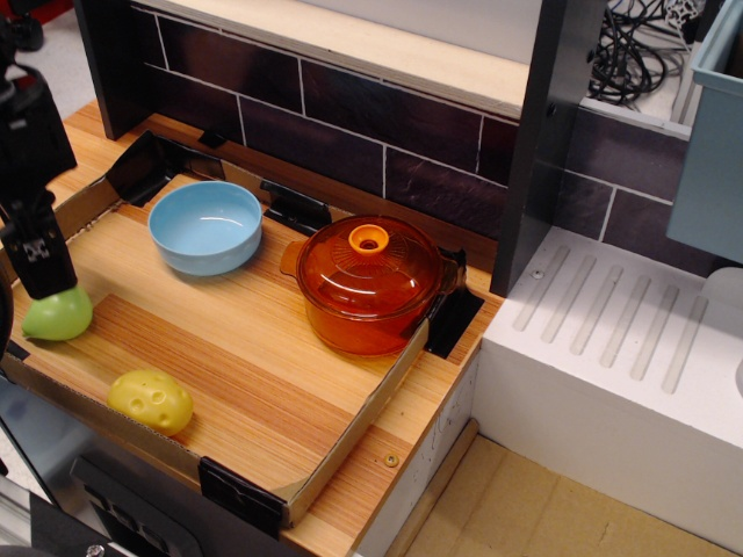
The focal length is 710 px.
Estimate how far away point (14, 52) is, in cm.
37.0
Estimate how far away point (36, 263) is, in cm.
38.8
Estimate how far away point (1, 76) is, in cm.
36.6
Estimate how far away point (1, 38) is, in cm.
35.2
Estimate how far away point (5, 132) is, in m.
0.36
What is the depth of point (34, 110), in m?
0.36
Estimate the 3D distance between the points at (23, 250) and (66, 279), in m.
0.04
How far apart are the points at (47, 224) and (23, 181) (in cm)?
2.8
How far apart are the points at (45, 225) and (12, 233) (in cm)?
1.6
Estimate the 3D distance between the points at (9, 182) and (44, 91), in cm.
5.2
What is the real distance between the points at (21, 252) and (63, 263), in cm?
2.7
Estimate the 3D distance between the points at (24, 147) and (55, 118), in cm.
2.2
